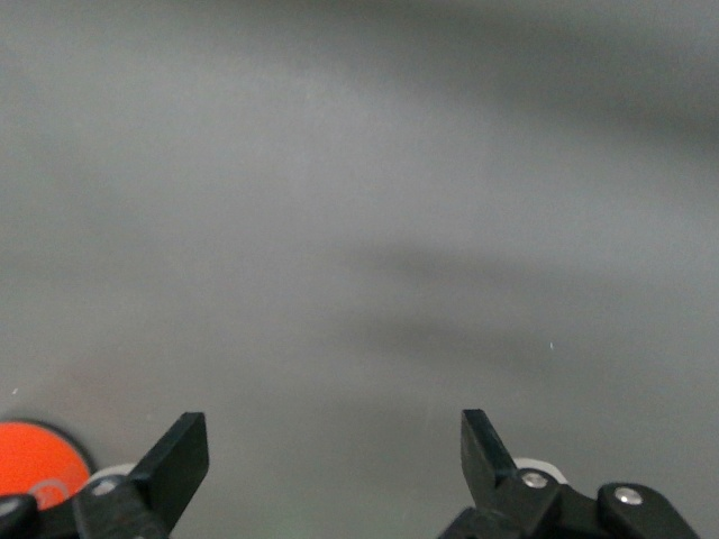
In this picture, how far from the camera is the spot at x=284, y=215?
52.3 centimetres

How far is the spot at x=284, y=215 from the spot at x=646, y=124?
42.6 centimetres

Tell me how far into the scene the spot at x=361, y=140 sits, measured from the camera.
49.9 centimetres

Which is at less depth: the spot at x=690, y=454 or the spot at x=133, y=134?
the spot at x=133, y=134

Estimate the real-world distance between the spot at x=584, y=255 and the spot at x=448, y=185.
18.7 centimetres

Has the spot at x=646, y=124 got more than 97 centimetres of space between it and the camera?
no

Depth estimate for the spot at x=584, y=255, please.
52.4 centimetres

